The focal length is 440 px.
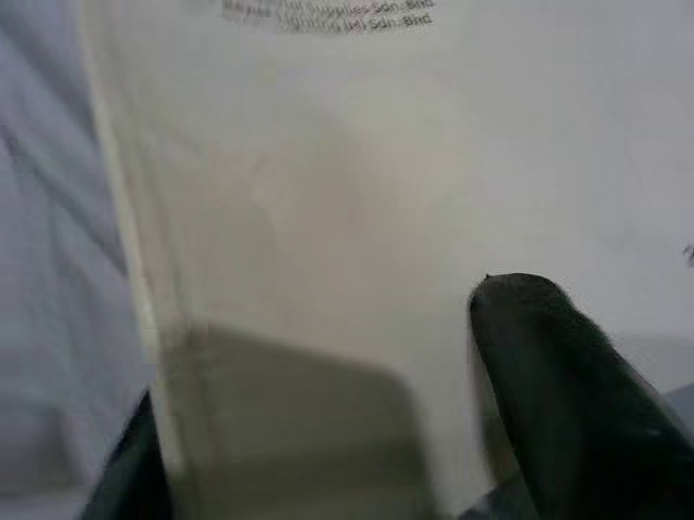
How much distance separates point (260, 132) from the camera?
0.101 m

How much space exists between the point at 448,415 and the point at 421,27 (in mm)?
99

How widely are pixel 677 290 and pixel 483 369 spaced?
0.205ft

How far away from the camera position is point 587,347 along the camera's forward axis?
0.213ft

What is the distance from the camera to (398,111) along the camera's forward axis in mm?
111

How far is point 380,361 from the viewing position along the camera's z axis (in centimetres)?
9.4

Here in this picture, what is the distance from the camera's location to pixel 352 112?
0.110 metres

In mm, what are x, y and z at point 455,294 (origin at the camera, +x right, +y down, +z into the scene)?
(24, 8, 101)

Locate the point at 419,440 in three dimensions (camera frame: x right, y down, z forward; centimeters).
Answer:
(1.4, 3.8, 9.2)

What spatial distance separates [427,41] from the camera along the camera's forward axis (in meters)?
0.115

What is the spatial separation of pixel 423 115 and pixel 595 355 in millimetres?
72

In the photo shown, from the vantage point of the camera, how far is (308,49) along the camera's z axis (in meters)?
0.109

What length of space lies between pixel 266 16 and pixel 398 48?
35 mm

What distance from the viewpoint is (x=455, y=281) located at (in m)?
0.103

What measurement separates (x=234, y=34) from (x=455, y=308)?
85 mm

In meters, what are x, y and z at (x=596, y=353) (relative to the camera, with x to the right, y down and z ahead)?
(0.036, 0.014, 0.064)

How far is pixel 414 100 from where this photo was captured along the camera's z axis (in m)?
0.111
